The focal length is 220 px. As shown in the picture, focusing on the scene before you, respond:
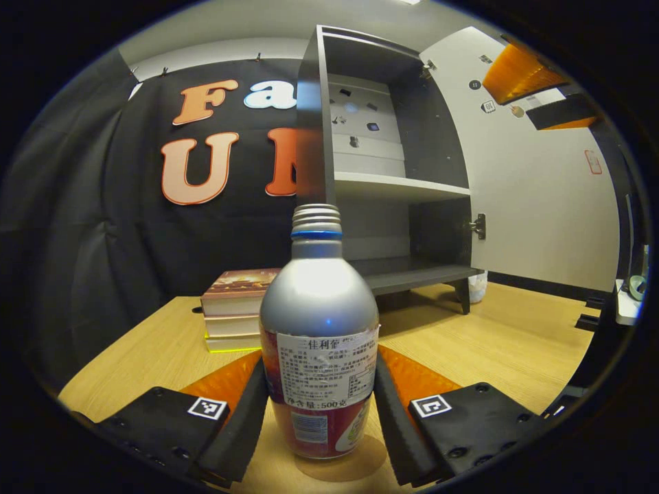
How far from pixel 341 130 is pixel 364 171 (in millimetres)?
183

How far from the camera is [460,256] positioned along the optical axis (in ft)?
1.545

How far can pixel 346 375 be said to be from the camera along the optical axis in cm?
8.5

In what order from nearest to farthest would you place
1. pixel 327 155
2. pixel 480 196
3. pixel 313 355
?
1. pixel 313 355
2. pixel 327 155
3. pixel 480 196

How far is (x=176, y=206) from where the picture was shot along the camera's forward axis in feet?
2.190

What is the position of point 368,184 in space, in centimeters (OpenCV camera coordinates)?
(7.0, -12.5, 36.6)

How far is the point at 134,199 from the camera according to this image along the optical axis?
1.984 ft

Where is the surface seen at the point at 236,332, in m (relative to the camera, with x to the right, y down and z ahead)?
(-0.176, 0.186, 0.364)

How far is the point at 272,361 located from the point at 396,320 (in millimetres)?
459

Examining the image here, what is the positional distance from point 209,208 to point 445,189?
29.13 inches

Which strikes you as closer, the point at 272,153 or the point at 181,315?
the point at 181,315

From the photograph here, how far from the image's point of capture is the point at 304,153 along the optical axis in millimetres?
505

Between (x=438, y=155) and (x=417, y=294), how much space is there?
490 millimetres

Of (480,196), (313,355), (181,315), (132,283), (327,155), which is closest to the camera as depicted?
(313,355)

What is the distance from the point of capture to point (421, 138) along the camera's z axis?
0.590m

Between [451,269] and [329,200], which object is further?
[451,269]

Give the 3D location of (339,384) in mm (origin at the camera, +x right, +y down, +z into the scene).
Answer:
(6, 73, 84)

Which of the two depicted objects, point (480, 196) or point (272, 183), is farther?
point (272, 183)

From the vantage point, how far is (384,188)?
0.402 metres

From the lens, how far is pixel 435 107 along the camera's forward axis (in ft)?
1.586

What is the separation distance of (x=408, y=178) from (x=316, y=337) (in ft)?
2.443

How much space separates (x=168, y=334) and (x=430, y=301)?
0.707 meters

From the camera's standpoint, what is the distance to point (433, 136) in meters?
0.538
